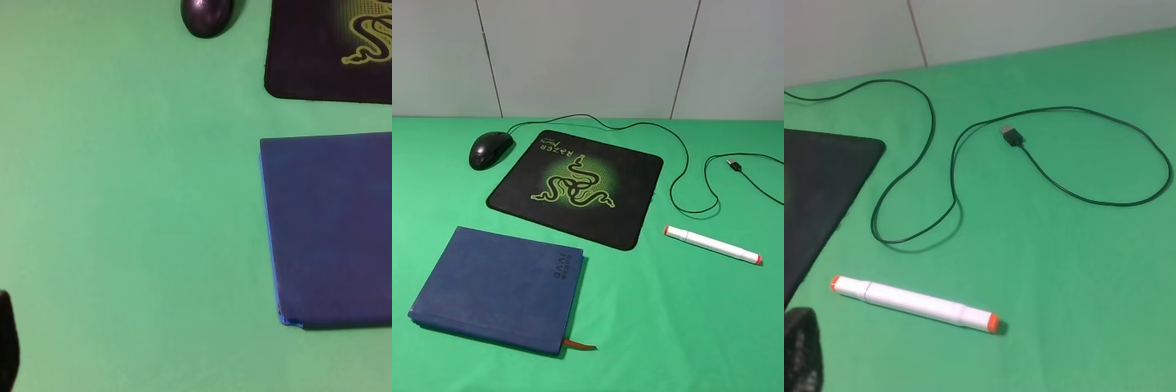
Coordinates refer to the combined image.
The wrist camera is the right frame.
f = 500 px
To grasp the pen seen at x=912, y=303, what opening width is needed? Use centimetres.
I'd estimate 1.7 centimetres.

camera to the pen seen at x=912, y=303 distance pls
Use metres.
Roughly 0.411 metres from the viewpoint.

